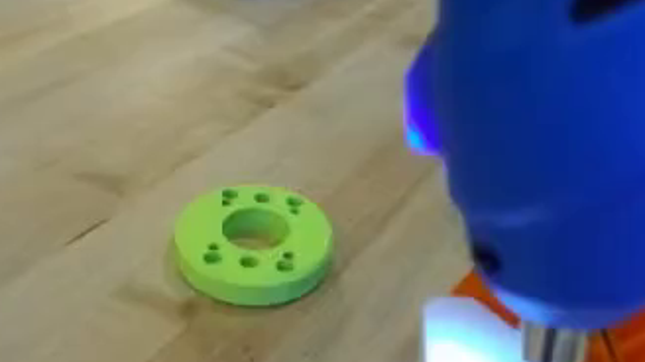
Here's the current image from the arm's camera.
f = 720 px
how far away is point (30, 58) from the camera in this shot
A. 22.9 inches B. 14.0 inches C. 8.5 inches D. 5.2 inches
A. 22.9 inches
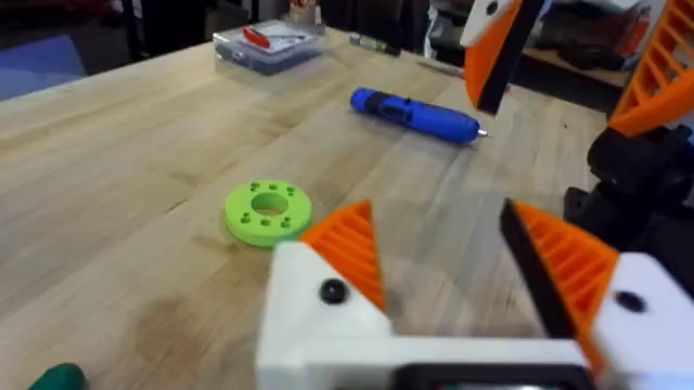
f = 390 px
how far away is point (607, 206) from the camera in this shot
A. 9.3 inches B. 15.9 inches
B. 15.9 inches
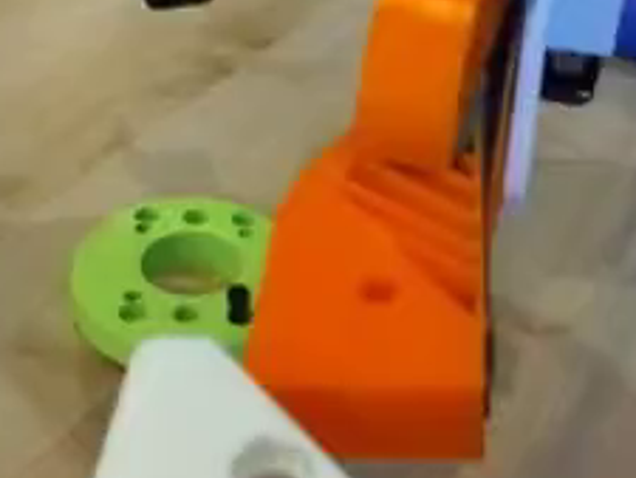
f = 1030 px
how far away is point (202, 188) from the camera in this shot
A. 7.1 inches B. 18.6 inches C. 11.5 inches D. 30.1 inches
B. 18.6 inches
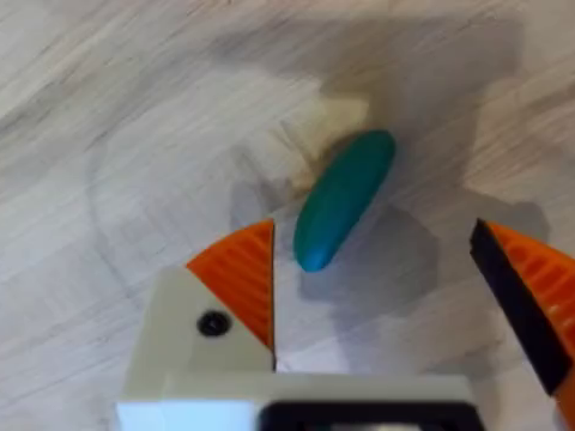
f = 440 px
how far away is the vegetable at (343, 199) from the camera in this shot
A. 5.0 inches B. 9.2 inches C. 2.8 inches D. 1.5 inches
B. 9.2 inches
